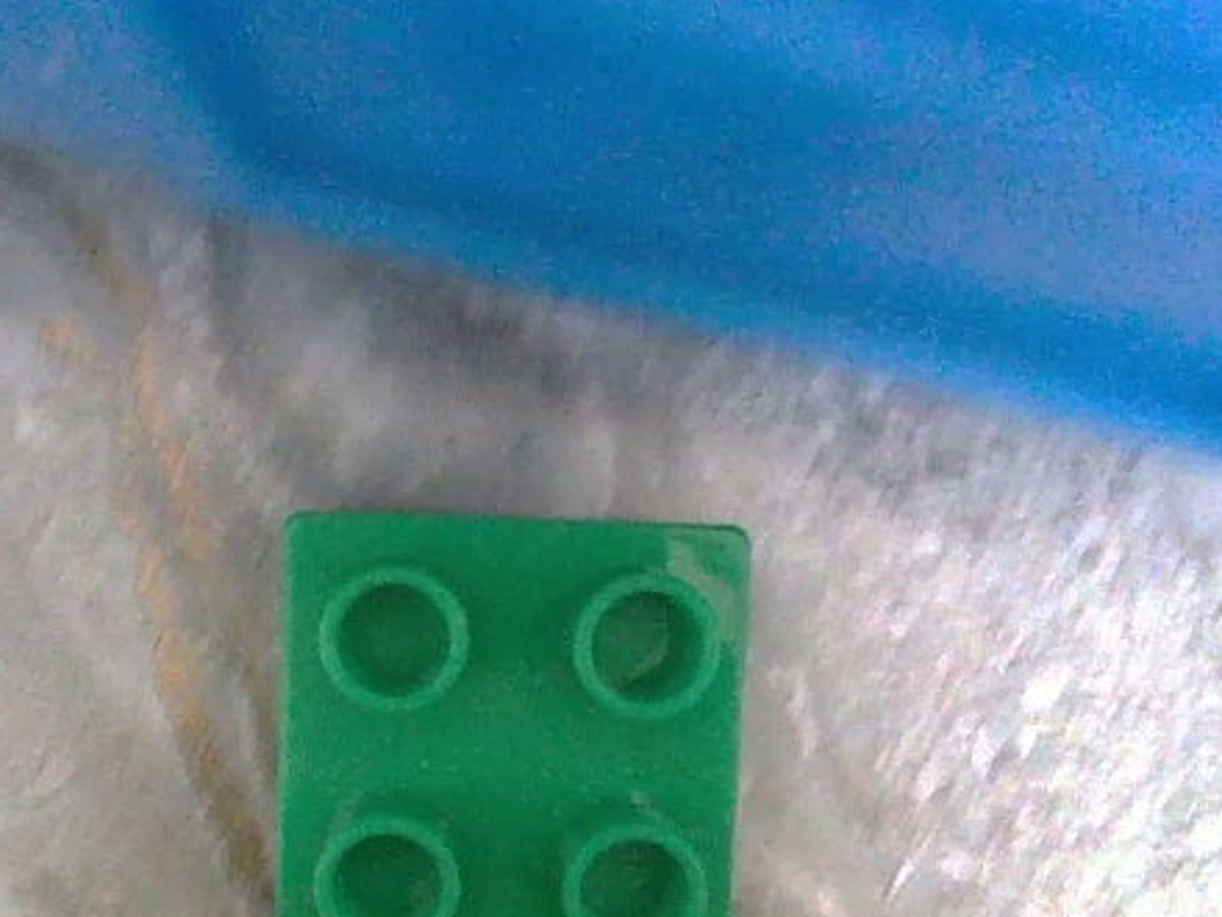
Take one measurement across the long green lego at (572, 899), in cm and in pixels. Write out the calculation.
Actual size ~ 3.2 cm
Edge pixels: (280, 889), (730, 905)
Apparent size = sqrt((730 - 280)**2 + (905 - 889)**2) = 450 px
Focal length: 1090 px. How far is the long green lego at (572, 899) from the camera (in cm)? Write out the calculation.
Distance from the camera = focal length * actual size / apparent size = 1090 * 3.2 / 450 = 7.8 cm
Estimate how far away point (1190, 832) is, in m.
0.10
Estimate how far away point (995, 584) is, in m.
0.10
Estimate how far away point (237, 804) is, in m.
0.09
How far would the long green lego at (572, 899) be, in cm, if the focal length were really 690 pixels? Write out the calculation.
Distance from the camera = focal length * actual size / apparent size = 690 * 3.2 / 450 = 4.9 cm
